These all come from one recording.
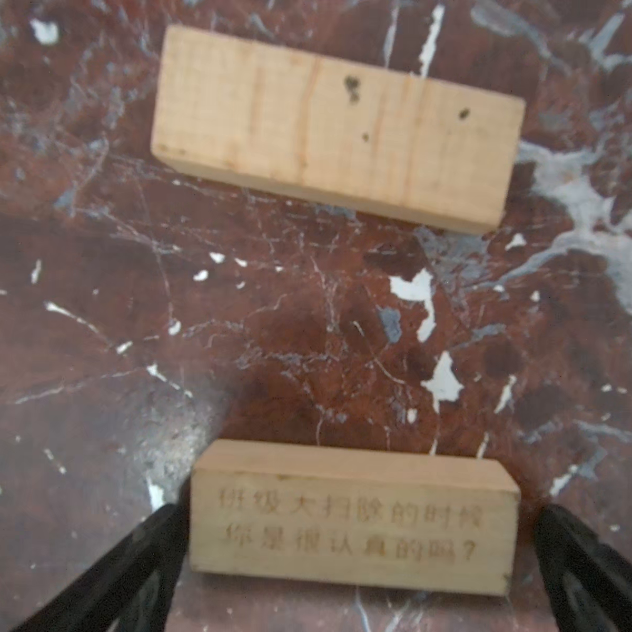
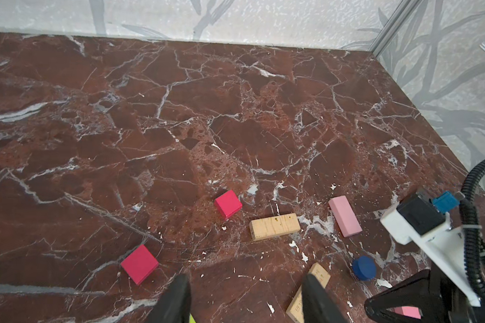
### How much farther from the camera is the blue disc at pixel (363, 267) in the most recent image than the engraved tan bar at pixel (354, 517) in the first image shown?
272 mm

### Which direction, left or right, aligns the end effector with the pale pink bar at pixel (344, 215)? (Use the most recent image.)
Right

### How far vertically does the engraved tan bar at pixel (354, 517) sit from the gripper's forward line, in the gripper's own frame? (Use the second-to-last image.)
12 mm up

